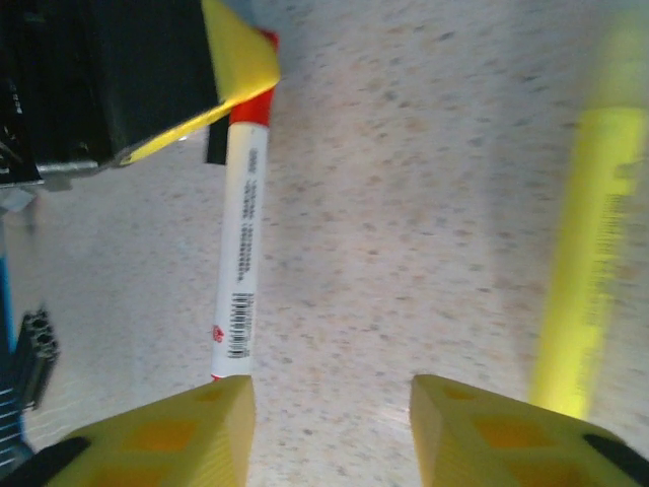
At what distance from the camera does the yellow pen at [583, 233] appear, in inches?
4.2 inches
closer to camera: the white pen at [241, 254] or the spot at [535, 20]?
the spot at [535, 20]
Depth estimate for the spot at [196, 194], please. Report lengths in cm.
24.1 centimetres
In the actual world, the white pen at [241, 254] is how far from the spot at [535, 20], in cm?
12.5 centimetres
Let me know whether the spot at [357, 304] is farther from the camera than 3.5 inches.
yes
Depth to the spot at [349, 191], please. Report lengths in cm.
17.0 centimetres
